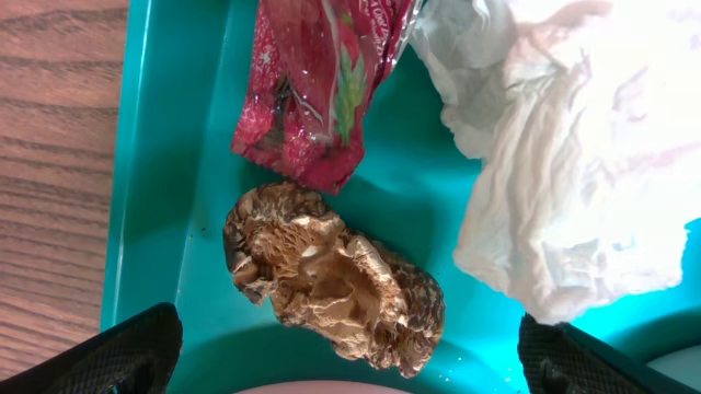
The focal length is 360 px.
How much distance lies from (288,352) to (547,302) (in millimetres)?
106

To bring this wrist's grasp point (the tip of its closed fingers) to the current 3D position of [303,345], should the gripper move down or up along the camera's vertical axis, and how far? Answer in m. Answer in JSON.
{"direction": "down", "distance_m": 0.021}

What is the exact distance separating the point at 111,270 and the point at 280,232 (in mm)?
51

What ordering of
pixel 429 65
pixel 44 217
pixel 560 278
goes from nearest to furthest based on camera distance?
1. pixel 560 278
2. pixel 429 65
3. pixel 44 217

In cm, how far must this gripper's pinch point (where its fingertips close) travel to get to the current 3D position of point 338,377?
5.6

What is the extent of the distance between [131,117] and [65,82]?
0.109ft

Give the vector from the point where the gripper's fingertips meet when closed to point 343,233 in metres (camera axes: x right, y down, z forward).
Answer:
(-0.001, -0.024, 0.001)

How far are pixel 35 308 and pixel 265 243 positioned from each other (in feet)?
0.328

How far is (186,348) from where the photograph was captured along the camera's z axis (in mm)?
132

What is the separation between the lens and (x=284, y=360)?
0.134 meters

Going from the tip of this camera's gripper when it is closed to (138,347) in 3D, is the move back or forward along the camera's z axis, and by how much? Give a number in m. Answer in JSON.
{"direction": "back", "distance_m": 0.018}

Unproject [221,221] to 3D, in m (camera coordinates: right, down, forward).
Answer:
(-0.041, 0.007, 0.112)

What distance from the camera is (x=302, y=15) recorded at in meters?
0.070

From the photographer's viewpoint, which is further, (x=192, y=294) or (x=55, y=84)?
(x=192, y=294)

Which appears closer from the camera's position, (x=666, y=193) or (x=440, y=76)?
(x=666, y=193)

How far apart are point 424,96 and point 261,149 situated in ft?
0.153

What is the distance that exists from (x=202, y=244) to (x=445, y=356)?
9.7 cm

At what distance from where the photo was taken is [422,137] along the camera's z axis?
0.101m

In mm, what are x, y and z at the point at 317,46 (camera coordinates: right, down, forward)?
(-7, -30, 70)

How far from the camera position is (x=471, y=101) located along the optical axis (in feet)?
0.278

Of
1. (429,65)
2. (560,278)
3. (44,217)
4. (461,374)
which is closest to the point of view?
(560,278)

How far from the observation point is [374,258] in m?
0.095

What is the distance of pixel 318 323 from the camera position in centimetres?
9.5

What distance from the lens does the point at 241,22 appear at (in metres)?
0.090

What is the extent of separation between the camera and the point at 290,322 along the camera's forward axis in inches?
3.91

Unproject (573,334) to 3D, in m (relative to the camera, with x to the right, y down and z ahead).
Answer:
(0.048, 0.030, 0.076)

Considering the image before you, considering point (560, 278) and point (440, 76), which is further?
point (440, 76)
